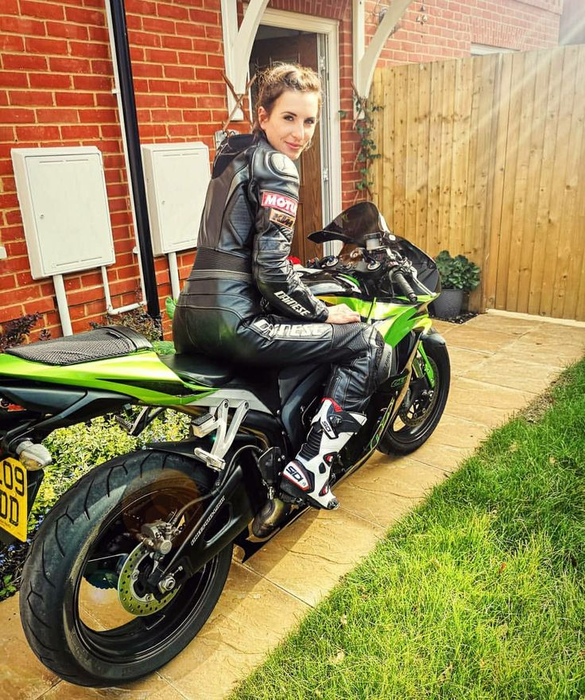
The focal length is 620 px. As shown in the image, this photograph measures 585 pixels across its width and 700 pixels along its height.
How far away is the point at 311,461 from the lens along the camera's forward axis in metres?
2.40

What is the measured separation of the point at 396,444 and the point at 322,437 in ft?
3.81

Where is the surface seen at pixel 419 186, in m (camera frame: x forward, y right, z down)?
(6.73, 1.38, -1.78)

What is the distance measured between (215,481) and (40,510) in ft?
3.68

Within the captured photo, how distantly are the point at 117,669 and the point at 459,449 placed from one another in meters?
2.29

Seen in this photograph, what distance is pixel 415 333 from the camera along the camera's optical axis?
3.07 m

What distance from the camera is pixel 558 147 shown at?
575cm

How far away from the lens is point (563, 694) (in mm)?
1970

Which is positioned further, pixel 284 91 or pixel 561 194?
pixel 561 194

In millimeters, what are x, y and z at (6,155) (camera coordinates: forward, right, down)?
(3578, -1657, -1127)

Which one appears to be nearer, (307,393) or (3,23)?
(307,393)

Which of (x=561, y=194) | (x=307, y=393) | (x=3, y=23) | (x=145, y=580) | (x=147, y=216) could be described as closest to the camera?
(x=145, y=580)

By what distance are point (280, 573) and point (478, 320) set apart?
4.30 metres

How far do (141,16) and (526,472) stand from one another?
12.6 feet

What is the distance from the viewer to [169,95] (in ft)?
14.8

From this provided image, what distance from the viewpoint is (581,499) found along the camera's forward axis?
2.97m

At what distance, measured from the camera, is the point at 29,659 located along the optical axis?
2.21 m

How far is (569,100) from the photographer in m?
5.61

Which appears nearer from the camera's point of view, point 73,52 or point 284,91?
point 284,91

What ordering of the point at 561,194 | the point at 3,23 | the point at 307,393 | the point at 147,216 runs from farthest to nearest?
the point at 561,194, the point at 147,216, the point at 3,23, the point at 307,393

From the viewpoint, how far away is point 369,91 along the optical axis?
6.62 meters

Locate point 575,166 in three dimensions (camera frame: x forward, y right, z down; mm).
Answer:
(5688, 2612, -1689)

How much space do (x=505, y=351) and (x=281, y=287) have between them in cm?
363
